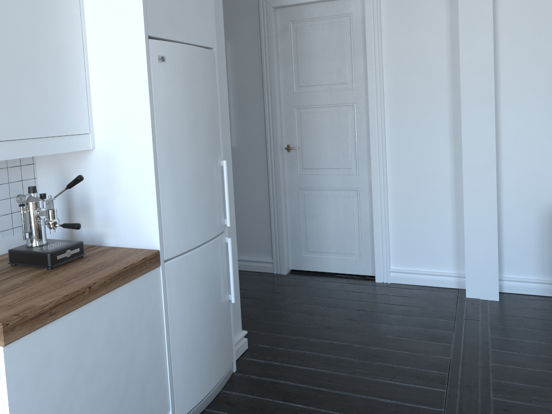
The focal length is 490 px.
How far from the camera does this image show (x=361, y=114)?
13.3 feet

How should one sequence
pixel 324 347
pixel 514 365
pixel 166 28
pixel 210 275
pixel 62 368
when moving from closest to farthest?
1. pixel 62 368
2. pixel 166 28
3. pixel 210 275
4. pixel 514 365
5. pixel 324 347

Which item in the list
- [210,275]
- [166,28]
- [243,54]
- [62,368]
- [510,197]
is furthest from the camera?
[243,54]

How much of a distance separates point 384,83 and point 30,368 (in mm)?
3158

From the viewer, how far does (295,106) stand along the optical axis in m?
4.26

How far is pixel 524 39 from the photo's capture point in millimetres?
3441

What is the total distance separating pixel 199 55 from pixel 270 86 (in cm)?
188

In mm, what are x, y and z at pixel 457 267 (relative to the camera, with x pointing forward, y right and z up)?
(3962, 1418, -469)

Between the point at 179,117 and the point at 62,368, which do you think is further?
the point at 179,117

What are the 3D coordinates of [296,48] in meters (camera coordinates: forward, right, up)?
(4.15, 0.18, 1.37)

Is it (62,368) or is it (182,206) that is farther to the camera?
(182,206)

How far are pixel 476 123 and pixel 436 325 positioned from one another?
4.68ft

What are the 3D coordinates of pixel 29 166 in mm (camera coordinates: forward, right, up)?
(2380, -1190, 195)

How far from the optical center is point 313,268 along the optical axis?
4.49m

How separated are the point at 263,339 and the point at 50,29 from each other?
2234 millimetres

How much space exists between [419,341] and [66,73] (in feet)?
8.26

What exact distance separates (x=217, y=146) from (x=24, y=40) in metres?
1.08

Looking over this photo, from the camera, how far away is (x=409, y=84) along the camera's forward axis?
3.81 m

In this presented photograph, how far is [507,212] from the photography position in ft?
12.3

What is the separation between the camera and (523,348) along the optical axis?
3.02m

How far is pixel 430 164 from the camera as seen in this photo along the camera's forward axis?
3.87 metres

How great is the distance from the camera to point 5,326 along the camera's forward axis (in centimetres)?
152

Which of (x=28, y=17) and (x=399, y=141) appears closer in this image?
(x=28, y=17)
